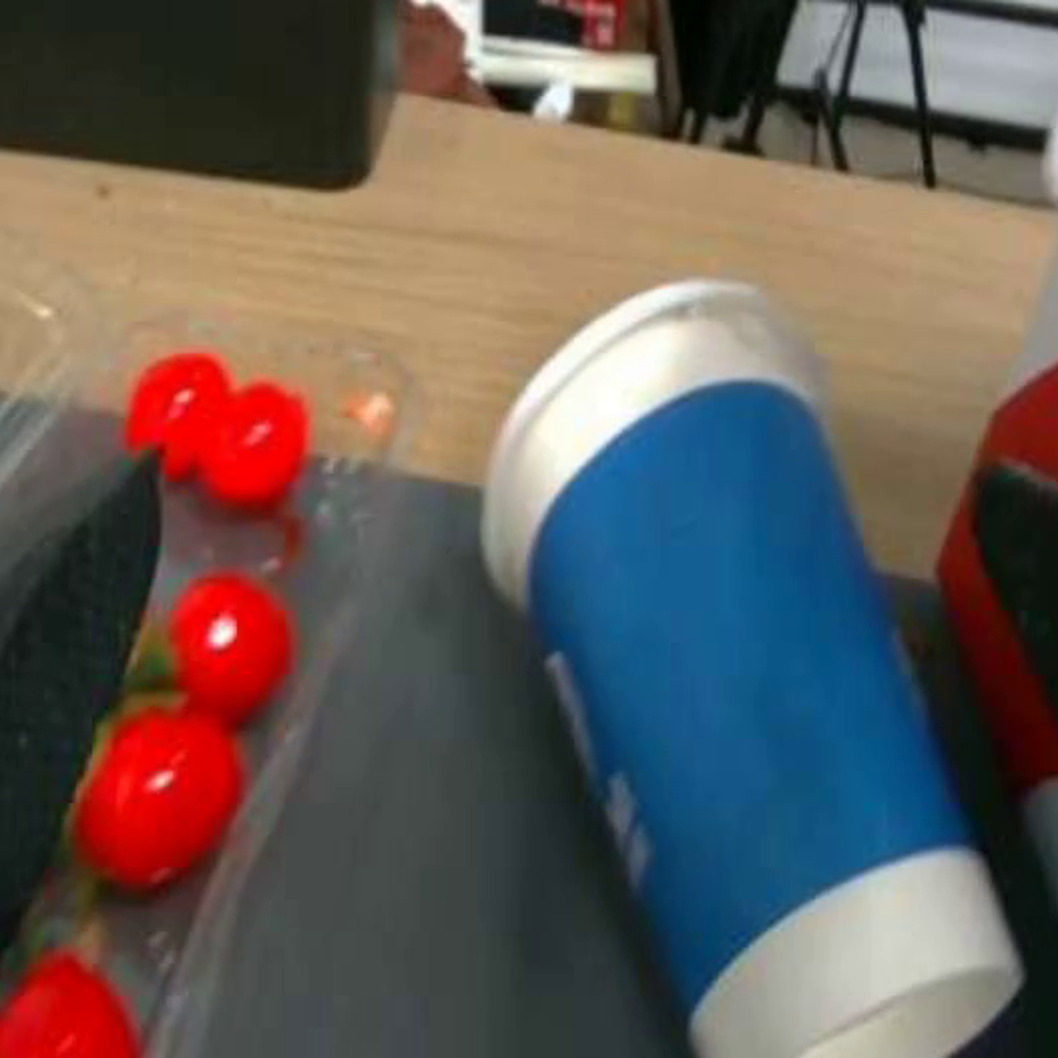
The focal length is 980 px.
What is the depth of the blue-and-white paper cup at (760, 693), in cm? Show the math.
True span ~ 6.9 cm
Edge pixels: (581, 755), (900, 646)
Span in the image = sqrt((900 - 581)**2 + (755 - 646)**2) = 337 px
Depth = focal length * true span / span in the image = 980 * 6.9 / 337 = 20.1 cm
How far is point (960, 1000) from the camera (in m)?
0.179
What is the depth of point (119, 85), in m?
0.459
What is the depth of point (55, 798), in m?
0.091
